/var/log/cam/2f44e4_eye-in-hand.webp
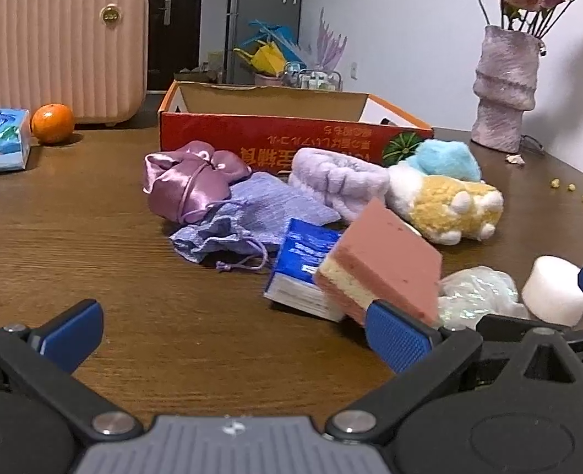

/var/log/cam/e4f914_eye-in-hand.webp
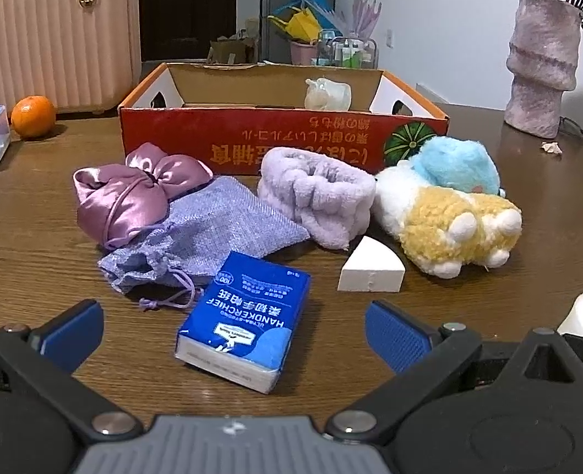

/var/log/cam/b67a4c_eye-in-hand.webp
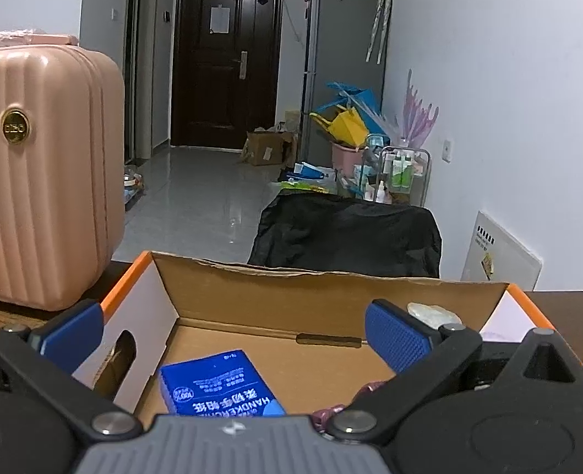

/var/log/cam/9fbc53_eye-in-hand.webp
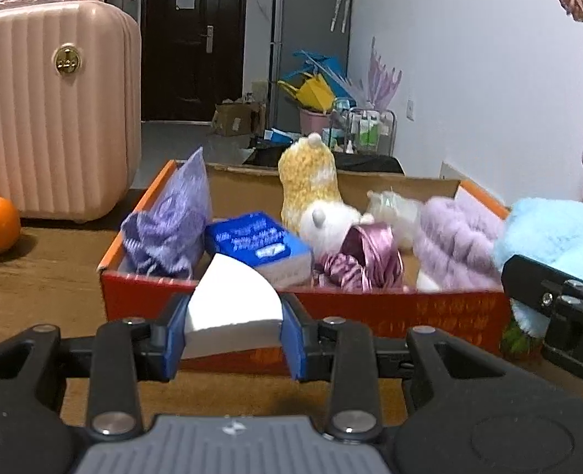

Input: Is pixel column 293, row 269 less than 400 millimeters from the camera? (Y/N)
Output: Y
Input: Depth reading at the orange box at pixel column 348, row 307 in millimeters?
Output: 230 millimeters
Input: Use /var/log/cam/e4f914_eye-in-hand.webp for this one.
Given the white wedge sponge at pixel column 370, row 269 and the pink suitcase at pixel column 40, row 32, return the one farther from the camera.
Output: the pink suitcase
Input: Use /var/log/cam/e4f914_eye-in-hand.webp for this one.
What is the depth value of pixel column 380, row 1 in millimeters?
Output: 1864 millimeters
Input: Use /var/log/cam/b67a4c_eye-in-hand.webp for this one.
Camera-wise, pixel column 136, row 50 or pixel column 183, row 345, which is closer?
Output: pixel column 183, row 345
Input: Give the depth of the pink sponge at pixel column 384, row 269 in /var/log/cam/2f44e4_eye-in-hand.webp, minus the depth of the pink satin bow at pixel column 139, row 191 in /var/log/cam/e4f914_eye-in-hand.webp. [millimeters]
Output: -45 millimeters
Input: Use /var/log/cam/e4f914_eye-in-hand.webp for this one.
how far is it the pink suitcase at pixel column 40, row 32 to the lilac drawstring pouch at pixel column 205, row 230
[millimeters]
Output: 438 millimeters
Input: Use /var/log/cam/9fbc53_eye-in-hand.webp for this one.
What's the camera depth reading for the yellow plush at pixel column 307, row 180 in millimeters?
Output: 382 millimeters
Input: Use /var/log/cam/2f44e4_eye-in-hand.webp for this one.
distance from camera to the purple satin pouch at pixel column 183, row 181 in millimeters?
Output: 310 millimeters
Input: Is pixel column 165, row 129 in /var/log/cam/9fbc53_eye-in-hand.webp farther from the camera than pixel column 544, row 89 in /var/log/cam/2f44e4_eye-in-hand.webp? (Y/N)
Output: Y
